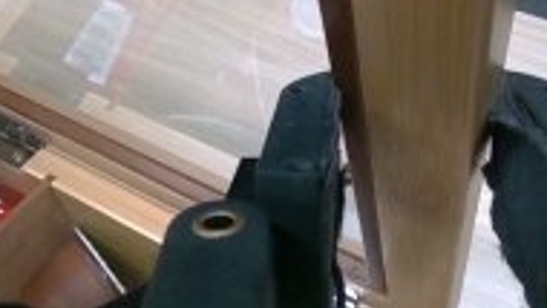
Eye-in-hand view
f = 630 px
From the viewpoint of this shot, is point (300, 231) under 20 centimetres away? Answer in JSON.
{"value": true}
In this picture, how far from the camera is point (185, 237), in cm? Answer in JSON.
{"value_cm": 6.9}
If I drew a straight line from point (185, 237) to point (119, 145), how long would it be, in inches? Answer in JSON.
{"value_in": 7.0}
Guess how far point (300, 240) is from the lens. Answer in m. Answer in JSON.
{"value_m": 0.075}
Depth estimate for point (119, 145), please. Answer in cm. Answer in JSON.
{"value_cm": 24.1}
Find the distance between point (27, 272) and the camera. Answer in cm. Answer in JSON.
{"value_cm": 25.0}
